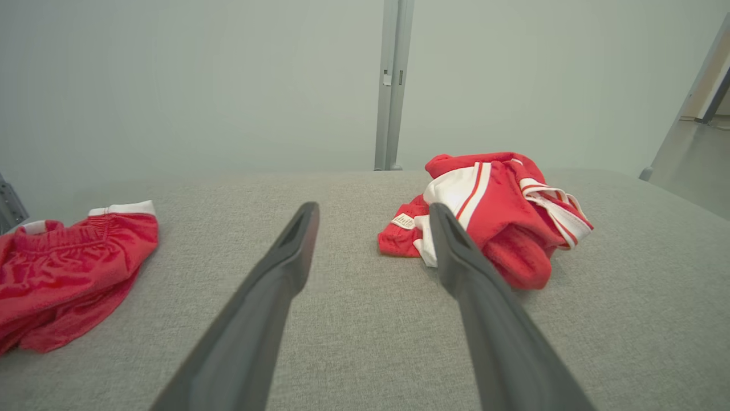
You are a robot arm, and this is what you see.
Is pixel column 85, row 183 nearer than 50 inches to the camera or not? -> yep
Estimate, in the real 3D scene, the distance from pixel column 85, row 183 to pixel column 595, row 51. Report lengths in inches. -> 56.3 inches
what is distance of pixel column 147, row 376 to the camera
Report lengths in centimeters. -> 18.2 centimeters
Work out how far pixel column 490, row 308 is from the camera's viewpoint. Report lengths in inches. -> 2.6 inches
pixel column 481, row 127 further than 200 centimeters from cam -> nope
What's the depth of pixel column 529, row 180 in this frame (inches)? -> 9.6 inches
